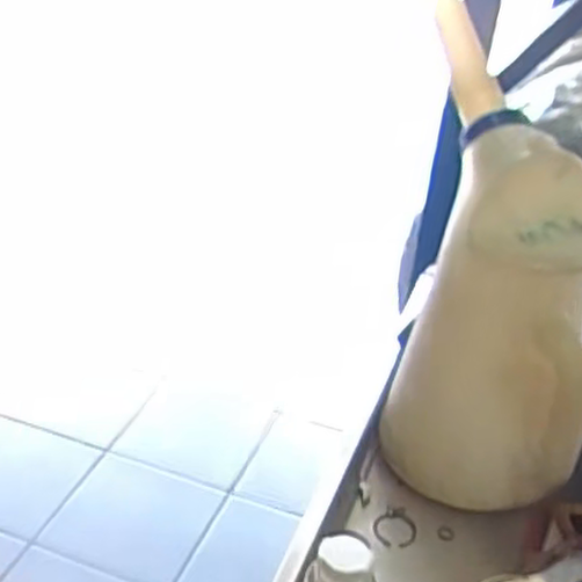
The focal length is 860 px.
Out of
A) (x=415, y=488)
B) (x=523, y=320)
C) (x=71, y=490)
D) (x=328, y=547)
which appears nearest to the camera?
(x=328, y=547)

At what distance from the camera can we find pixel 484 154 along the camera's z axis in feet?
2.399

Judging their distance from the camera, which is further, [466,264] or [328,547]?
[466,264]

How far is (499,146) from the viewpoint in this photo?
28.67 inches

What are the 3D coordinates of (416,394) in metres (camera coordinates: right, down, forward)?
(0.109, 0.091, 0.752)

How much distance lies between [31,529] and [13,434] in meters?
0.274

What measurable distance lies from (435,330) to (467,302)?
39 millimetres

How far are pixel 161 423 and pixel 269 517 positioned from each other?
2.190 feet

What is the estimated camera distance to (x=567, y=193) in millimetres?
712

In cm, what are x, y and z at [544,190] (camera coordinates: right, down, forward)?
(20.2, -7.9, 70.9)

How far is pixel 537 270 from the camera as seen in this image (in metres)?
0.690

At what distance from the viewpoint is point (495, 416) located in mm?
725

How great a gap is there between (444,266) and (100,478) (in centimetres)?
130.3

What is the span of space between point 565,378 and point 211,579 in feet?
3.795

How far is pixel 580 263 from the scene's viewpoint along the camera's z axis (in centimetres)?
68.3

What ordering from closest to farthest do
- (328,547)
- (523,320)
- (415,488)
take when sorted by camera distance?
1. (328,547)
2. (523,320)
3. (415,488)

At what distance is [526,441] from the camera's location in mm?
726

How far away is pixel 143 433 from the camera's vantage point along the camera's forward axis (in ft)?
7.669

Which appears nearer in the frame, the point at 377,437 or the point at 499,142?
the point at 499,142

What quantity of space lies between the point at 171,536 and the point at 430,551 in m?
1.099

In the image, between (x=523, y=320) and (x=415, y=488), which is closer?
(x=523, y=320)

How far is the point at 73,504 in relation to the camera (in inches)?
69.45

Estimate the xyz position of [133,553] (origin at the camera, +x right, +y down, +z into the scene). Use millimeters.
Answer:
(-317, 530, 1687)
